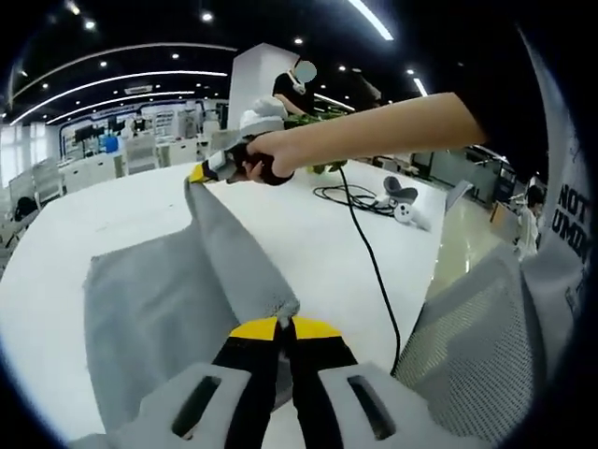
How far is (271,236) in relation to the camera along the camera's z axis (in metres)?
0.406

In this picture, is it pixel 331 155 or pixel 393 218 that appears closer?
pixel 331 155

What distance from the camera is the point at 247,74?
289.8cm

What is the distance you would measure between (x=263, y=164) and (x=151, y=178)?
755 mm

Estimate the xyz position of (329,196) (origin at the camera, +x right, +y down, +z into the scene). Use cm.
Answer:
(12.5, -10.7, 68.0)

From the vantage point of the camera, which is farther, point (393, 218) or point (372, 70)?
point (372, 70)

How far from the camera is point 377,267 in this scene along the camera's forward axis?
351mm

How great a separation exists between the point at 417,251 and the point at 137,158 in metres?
2.935

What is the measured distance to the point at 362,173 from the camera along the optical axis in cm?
120.5

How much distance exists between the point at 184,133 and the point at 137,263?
3.426 meters

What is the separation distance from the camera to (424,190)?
1.173 meters

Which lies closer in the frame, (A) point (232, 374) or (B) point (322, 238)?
(A) point (232, 374)

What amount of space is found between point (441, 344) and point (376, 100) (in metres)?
2.123

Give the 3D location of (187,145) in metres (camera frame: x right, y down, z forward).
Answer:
(-1.449, -1.122, 2.265)

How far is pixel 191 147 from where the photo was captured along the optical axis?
7.585ft

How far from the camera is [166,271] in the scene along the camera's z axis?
0.267 m

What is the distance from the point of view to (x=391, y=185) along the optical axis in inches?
30.23

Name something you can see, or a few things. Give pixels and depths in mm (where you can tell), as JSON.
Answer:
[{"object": "white counter", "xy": [308, 243], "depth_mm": 401}, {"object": "grey towel", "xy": [168, 299], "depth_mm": 222}, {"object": "black cable", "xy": [371, 253]}]
